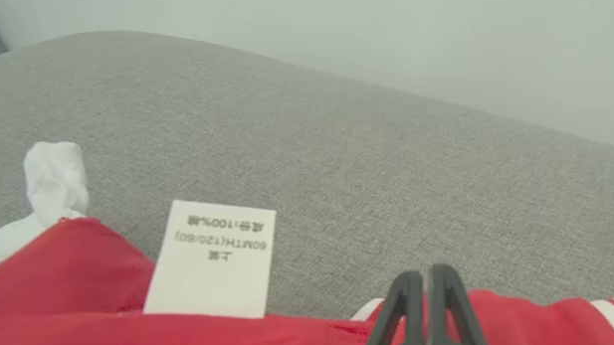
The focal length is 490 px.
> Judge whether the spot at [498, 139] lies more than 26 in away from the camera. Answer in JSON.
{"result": false}
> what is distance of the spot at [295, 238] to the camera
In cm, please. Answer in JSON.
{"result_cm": 23.8}
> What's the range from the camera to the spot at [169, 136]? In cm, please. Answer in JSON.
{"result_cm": 34.7}
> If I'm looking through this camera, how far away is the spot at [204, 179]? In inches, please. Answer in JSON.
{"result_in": 11.7}
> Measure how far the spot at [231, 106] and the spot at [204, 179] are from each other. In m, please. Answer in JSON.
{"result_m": 0.099}
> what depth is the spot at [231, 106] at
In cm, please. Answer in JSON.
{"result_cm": 38.1}
